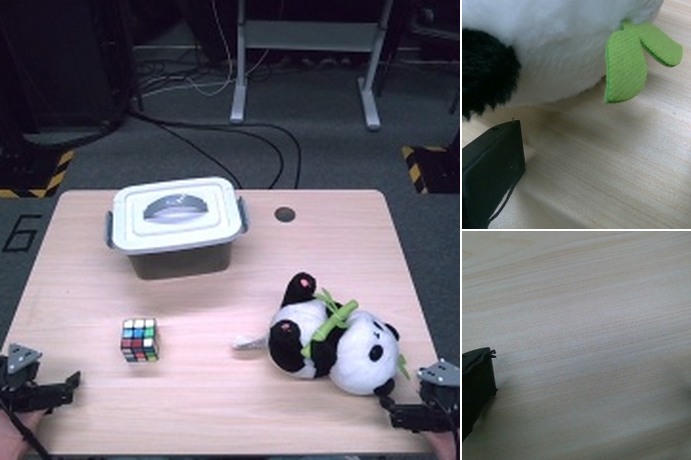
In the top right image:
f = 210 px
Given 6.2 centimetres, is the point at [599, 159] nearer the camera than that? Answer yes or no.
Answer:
no
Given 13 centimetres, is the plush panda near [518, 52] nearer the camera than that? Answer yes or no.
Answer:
yes
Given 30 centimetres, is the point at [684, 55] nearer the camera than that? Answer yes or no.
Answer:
yes
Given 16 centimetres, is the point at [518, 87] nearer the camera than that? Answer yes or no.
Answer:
yes
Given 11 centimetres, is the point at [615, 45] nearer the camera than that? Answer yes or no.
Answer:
yes
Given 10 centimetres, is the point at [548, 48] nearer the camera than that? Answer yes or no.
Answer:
yes
